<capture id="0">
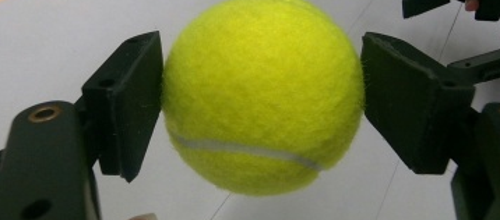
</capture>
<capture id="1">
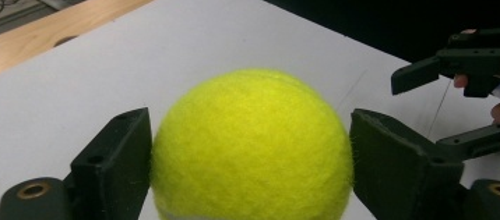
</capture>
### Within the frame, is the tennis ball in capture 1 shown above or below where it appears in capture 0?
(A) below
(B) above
A

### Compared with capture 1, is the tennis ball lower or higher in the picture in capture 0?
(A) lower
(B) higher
B

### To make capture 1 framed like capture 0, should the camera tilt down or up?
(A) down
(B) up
A

